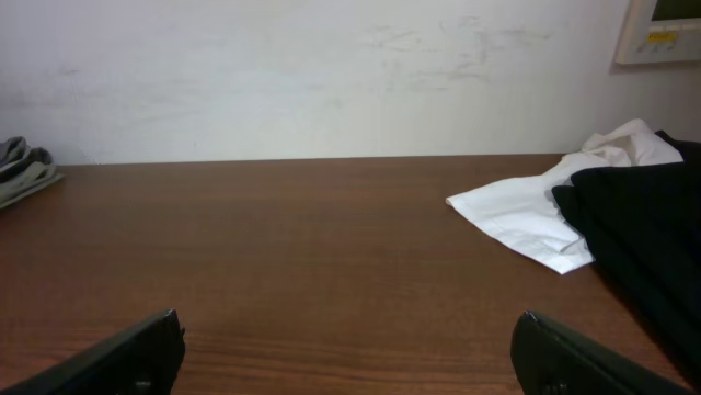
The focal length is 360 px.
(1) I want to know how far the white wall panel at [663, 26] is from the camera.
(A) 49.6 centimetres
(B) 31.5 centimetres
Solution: (A) 49.6 centimetres
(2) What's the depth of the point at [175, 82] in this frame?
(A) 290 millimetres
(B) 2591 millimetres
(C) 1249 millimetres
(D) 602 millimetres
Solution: (D) 602 millimetres
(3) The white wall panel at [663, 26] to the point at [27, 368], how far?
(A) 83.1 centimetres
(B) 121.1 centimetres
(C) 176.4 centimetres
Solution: (A) 83.1 centimetres
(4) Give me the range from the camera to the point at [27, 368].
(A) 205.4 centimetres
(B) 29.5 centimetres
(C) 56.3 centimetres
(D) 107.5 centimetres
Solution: (B) 29.5 centimetres
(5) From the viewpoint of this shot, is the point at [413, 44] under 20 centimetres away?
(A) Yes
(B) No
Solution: (B) No
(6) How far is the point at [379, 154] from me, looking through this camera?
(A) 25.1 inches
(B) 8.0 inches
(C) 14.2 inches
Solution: (A) 25.1 inches
